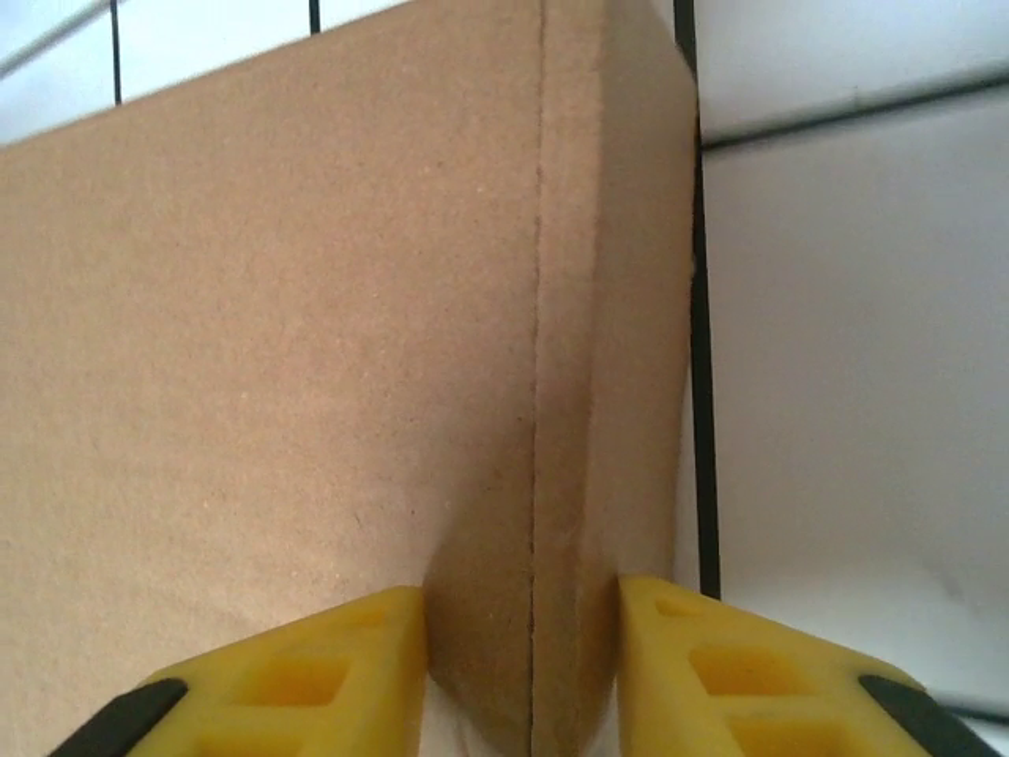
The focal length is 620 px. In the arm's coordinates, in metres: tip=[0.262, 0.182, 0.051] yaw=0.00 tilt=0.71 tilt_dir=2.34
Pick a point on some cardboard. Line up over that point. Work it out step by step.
Cardboard: pixel (344, 295)
Spot straight below the gripper: (517, 614)
Gap right in the picture ≈ -0.026 m
Gap up in the picture ≈ 0.049 m
Picture right, in the arm's axes = (cos(yaw), sin(yaw)) = (cos(0.00), sin(0.00)) = (1.000, 0.000)
Picture up, in the arm's axes = (-sin(yaw), cos(yaw)) = (0.000, 1.000)
Move = gap right × picture right + gap up × picture up = -0.026 × (1.000, 0.000) + 0.049 × (0.000, 1.000) = (-0.026, 0.049) m
New position = tip + move = (0.262, 0.182) + (-0.026, 0.049) = (0.236, 0.231) m
Length of the move = √((-0.026)² + 0.049²) = 0.055 m
Lined up before moving (within 0.02 m)? 0.055 ≥ 0.02, so no
